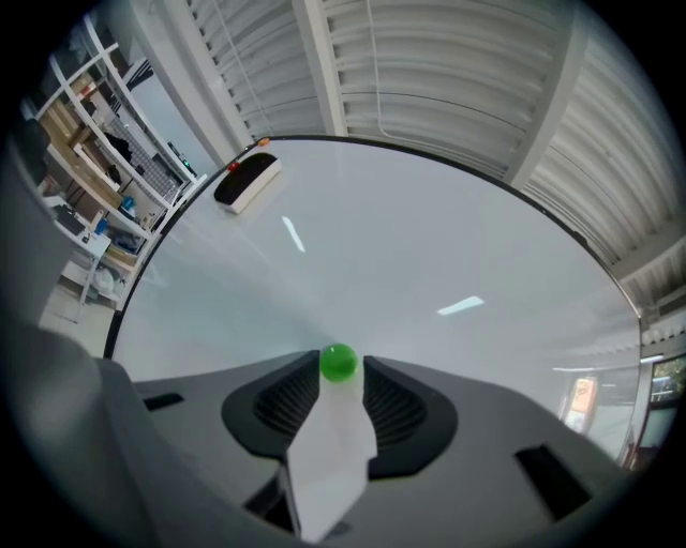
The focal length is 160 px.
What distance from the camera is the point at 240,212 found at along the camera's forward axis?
21.3cm

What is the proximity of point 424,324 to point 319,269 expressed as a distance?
0.363 ft

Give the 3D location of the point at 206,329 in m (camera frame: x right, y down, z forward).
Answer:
(-0.156, 0.066, 0.149)

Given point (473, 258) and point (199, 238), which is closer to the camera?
point (473, 258)

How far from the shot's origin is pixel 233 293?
16.2 centimetres

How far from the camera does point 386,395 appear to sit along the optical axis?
7.2 centimetres

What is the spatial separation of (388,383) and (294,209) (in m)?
0.21

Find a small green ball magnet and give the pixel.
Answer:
[340, 363]

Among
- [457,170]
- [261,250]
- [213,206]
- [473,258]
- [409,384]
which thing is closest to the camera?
[409,384]

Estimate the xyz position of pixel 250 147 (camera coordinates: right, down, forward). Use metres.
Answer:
(-0.245, -0.335, 0.336)

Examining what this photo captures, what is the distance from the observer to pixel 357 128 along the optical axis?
1.27m

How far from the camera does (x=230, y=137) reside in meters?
1.79

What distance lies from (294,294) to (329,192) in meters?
0.14

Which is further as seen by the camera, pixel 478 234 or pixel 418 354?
pixel 478 234

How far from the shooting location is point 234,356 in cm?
13.4

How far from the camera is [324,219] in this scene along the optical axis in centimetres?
18.6

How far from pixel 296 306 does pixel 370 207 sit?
14.0cm

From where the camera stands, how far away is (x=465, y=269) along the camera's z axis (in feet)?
0.46
